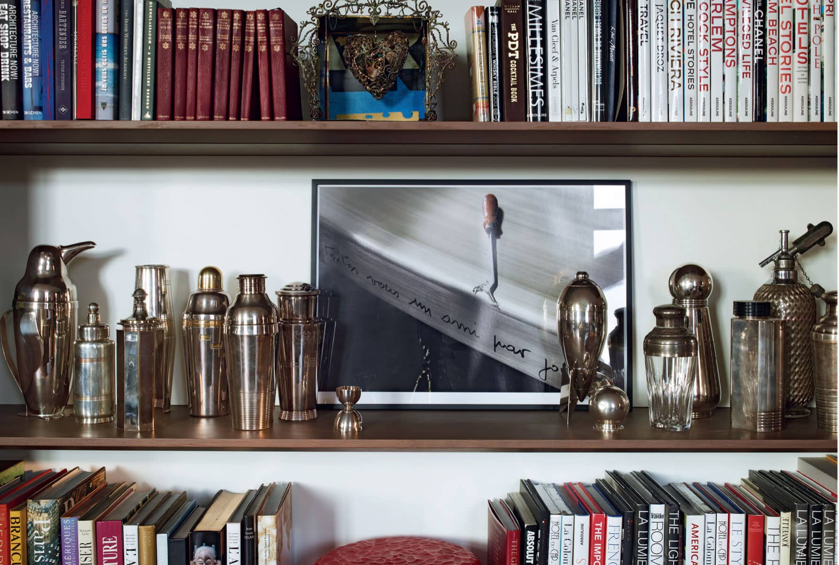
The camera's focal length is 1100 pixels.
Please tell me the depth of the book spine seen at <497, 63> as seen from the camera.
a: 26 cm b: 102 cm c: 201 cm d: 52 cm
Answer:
c
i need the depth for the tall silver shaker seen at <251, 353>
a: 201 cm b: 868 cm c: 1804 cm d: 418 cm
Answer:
a
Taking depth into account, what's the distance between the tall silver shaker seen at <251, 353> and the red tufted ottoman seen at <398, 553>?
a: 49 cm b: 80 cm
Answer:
a
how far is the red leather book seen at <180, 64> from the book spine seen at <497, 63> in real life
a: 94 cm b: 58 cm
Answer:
b
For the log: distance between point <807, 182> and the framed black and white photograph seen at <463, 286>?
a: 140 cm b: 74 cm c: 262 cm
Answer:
b
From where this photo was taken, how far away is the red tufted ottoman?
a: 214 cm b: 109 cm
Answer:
a
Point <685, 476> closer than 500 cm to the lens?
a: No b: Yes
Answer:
b
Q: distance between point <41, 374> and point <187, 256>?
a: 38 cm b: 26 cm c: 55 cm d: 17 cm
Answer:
a
